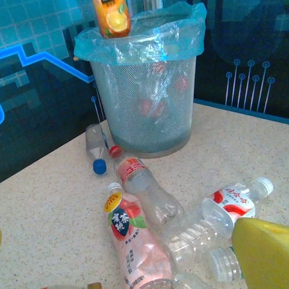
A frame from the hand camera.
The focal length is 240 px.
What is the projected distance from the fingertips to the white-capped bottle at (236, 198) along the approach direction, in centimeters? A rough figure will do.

22 cm forward.

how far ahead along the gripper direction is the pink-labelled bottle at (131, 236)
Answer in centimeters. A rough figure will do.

18 cm.

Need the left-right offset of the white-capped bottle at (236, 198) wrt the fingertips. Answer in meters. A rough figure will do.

0.19 m right, approximately.

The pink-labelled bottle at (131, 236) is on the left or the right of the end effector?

The answer is right.

